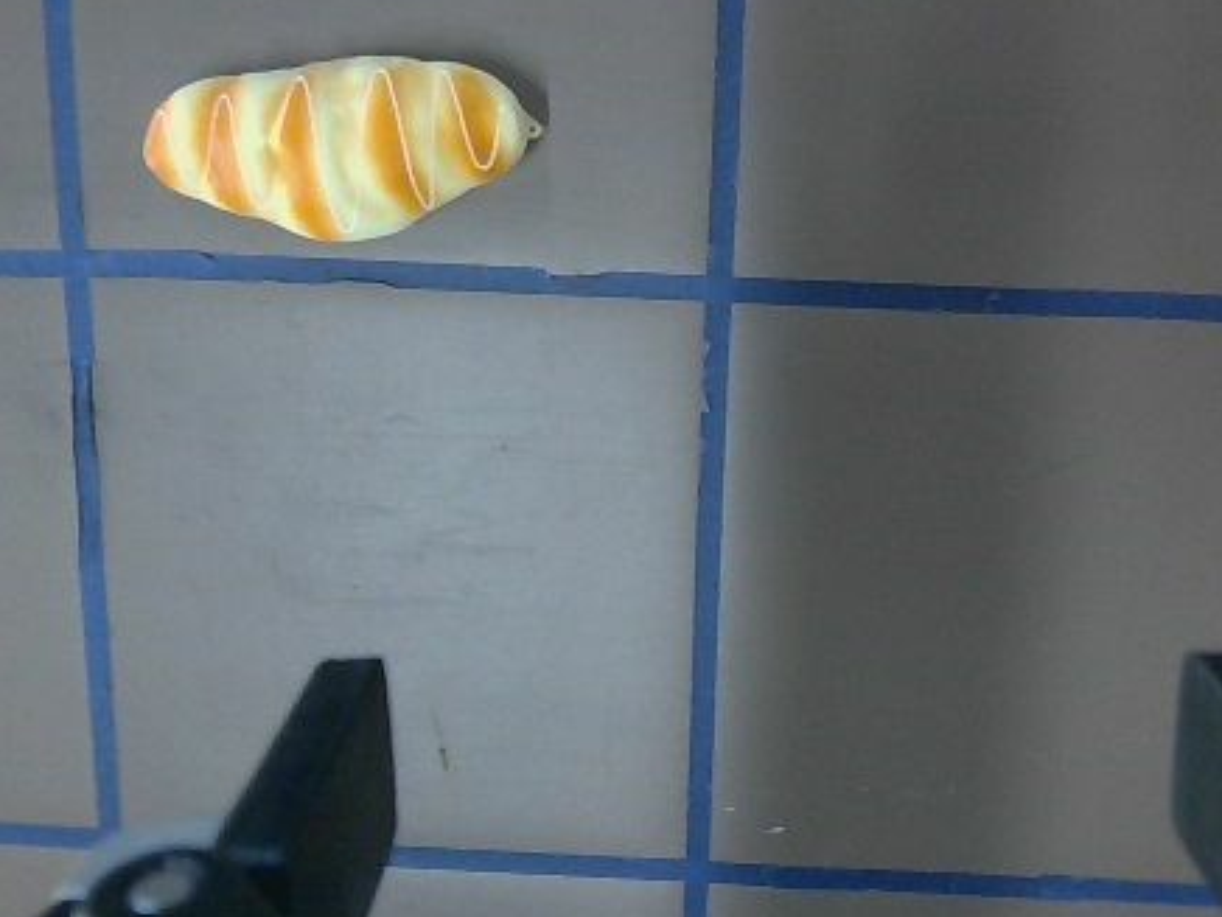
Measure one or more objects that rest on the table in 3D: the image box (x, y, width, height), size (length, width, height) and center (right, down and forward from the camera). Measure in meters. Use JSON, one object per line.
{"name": "orange striped bread toy", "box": [143, 56, 398, 185], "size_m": [0.134, 0.058, 0.038], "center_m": [-0.092, -0.107, 0.455]}

